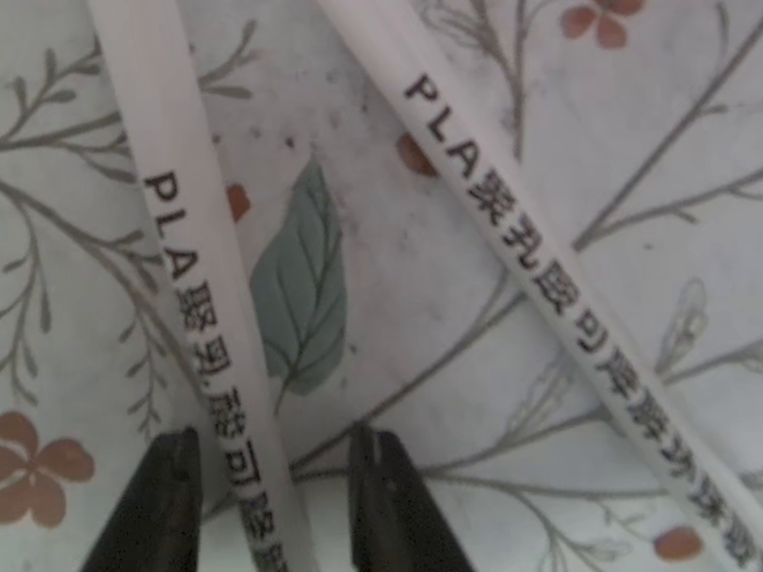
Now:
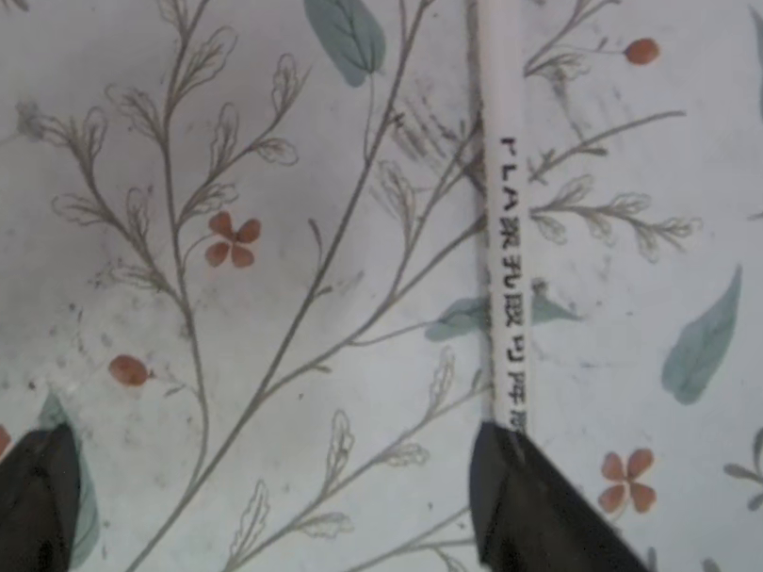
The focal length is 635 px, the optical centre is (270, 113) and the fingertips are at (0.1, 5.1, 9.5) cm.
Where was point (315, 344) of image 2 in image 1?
[684, 180]
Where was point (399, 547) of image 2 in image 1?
[732, 478]
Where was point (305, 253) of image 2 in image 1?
[701, 50]
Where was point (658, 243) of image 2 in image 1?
out of view
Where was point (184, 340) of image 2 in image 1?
[505, 131]
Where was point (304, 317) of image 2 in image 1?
[679, 139]
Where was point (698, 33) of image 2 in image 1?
out of view
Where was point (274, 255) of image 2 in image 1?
[656, 42]
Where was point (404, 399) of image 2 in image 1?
out of view
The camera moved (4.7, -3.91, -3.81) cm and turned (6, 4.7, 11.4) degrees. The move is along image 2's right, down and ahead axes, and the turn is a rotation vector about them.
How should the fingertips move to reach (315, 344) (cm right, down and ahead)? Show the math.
In image 1: (684, 180)
Lens distortion: small
Without the rotation = (684, 180) rotated by (-6, -4.7, -11.4) degrees = (628, 167)
Shift in x = 628 - 315 = 313 px
Pixels from centre = 628 - 270 = 358 px
Depth = (focal length * move right - pixels from centre * move ahead) / shift = (635 * 4.7 - 358 * (-3.81)) / 313 = (2984.5 - (-1363.98)) / 313 = 4348.48 / 313 = 13.9 cm
Right of the camera: about 1.0 cm
Down from the camera: about 4.7 cm
From the fingertips = (right, down, depth) - fingertips = (1.0, 4.7, 13.9) - (0.1, 5.1, 9.5) = (0.9, -0.4, 4.4) cm
Between the fingers? no
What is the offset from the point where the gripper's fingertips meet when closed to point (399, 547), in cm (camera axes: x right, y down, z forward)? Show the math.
In image 1: (732, 478)
Lens distortion: small
Without the rotation = (732, 478) rotated by (-6, -4.7, -11.4) degrees = (748, 450)
Shift in x = 748 - 399 = 349 px
Pixels from centre = 748 - 270 = 478 px
Depth = (focal length * move right - pixels from centre * move ahead) / shift = (635 * 4.7 - 478 * (-3.81)) / 349 = (2984.5 - (-1821.18)) / 349 = 4805.68 / 349 = 13.8 cm
Right of the camera: about 2.8 cm
Down from the camera: about 8.8 cm
From the fingertips = (right, down, depth) - fingertips = (2.8, 8.8, 13.8) - (0.1, 5.1, 9.5) = (2.7, 3.7, 4.3) cm
Between the fingers? no
